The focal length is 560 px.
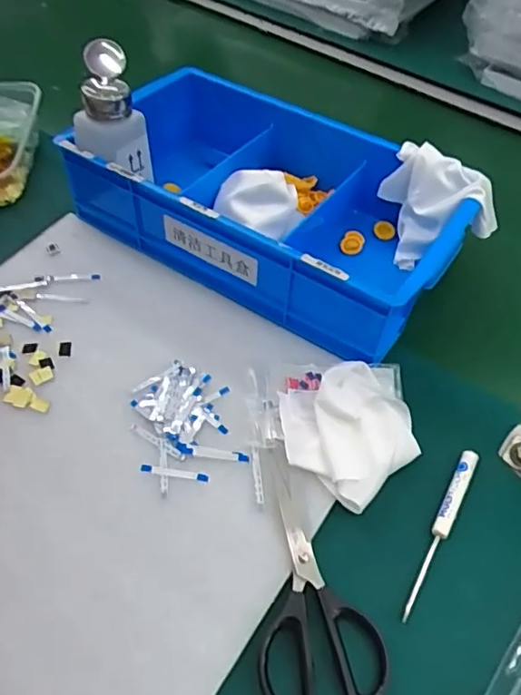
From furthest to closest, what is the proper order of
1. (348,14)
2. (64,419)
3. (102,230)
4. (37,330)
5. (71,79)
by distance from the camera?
(71,79) → (348,14) → (102,230) → (37,330) → (64,419)

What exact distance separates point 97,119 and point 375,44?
545mm

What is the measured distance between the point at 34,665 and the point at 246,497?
0.545ft

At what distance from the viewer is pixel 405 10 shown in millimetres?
823

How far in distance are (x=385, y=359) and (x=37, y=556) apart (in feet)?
0.988

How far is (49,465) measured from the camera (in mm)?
425

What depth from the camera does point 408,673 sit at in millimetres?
341

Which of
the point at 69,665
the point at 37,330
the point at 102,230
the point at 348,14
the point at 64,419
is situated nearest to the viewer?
the point at 69,665

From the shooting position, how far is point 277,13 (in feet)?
3.201

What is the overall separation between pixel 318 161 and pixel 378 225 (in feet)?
0.315

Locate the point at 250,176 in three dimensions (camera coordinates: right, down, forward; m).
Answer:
(-0.010, -0.172, 0.561)

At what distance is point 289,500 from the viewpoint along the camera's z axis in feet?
1.303

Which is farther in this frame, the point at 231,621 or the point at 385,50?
the point at 385,50

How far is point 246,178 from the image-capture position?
1.839 ft

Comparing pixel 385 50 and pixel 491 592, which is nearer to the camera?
pixel 491 592

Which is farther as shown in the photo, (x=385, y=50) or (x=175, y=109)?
(x=385, y=50)

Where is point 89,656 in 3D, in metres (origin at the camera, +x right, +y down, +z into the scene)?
(-0.106, 0.191, 0.344)

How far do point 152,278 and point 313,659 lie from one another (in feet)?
1.173

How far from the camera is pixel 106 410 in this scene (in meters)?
0.447

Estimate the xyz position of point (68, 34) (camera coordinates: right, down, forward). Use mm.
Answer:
(-352, -574, 1022)

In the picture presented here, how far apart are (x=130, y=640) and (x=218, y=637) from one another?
0.055 m

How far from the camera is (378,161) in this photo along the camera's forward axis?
55.4 centimetres

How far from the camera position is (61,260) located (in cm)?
55.2
